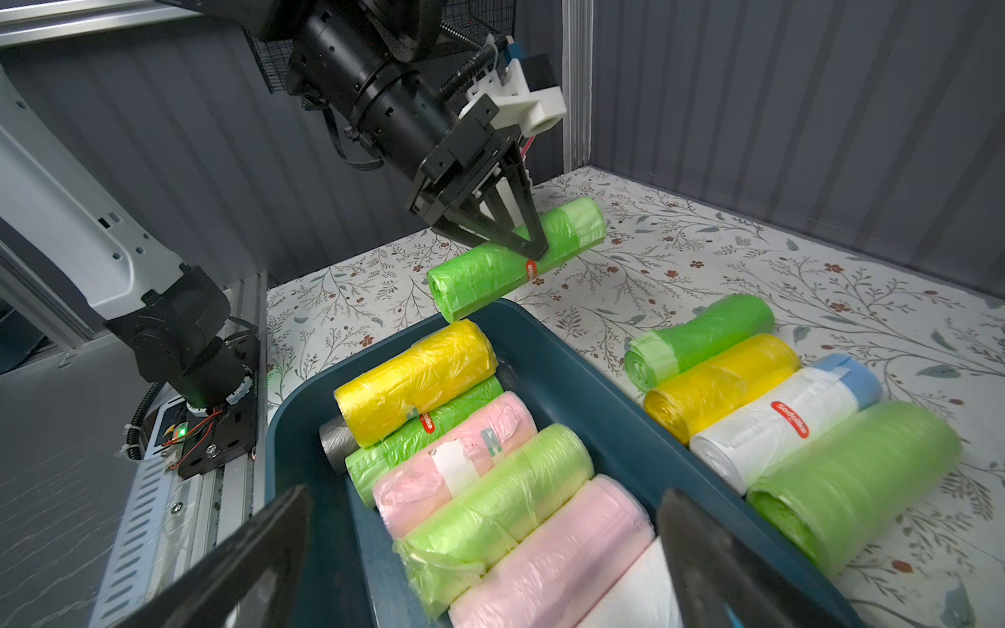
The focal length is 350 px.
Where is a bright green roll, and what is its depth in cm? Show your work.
Location: (455, 546)
Edge pixels: (410, 584), (585, 450)
Size in the image = √((585 - 410)² + (584 - 450)²) = 220 px
True size ≈ 14.0 cm
Distance from the camera = focal length × true size / size in the image = 350 × 14.0 / 220 = 22.3 cm
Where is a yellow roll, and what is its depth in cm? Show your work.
Location: (399, 391)
Edge pixels: (346, 421), (488, 340)
Size in the image = √((488 - 346)² + (421 - 340)²) = 163 px
True size ≈ 12.8 cm
Distance from the camera = focal length × true size / size in the image = 350 × 12.8 / 163 = 27.5 cm
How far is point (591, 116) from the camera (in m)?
0.81
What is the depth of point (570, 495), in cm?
24.5
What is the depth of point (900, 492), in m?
0.21
